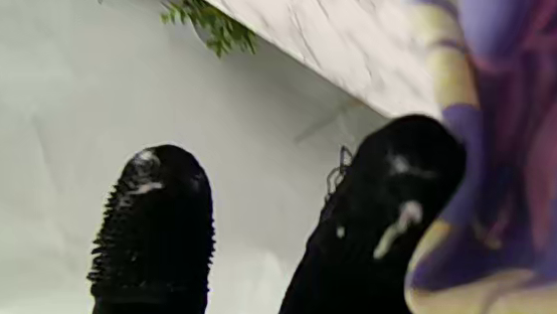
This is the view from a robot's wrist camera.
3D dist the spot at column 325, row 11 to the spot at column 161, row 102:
0.296 metres
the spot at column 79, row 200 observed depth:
0.636 metres
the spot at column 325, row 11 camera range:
0.430 metres
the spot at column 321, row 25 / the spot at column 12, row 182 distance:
0.396 metres
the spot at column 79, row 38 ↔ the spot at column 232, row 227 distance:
0.289 metres
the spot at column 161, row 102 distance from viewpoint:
0.668 metres
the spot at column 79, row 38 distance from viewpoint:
0.691 metres
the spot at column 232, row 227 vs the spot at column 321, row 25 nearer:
the spot at column 321, row 25
